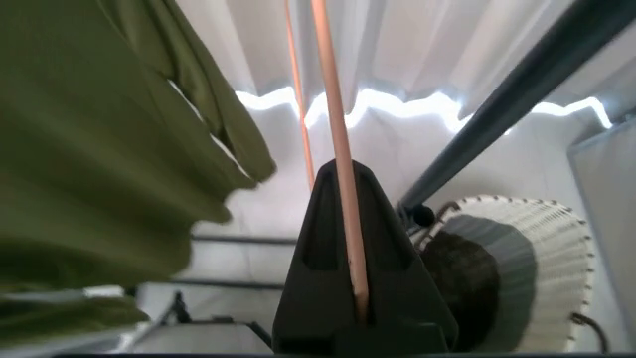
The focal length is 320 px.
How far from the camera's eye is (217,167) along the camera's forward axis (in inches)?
21.63

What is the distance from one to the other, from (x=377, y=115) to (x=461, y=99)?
317 millimetres

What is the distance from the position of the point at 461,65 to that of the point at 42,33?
3.474 ft

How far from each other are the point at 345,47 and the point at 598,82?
84.6 centimetres

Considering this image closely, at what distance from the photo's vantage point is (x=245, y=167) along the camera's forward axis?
0.625 m

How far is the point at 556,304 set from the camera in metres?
0.634

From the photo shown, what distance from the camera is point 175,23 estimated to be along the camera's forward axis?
1.095 feet

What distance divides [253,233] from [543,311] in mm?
800

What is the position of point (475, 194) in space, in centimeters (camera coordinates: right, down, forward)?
(55.1, 5.2, 111.2)

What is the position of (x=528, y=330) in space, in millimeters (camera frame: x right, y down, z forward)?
(448, 320, 672)

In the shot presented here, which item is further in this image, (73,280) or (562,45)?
(73,280)

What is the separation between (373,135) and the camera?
1.180m

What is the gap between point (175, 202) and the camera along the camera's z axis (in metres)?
0.513

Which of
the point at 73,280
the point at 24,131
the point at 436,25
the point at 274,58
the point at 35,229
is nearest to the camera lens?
the point at 24,131

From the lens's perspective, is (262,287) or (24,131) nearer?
(24,131)

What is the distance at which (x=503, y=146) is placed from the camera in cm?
116.4

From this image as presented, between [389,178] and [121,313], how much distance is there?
855 mm

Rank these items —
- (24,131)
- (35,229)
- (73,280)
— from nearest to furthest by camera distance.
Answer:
1. (24,131)
2. (35,229)
3. (73,280)

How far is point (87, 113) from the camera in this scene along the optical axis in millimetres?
313

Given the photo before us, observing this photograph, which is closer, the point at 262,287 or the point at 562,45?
the point at 562,45

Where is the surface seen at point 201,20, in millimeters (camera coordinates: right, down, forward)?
(-327, -450, 905)

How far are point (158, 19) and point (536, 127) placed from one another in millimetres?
1284

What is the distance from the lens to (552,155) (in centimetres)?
115.2
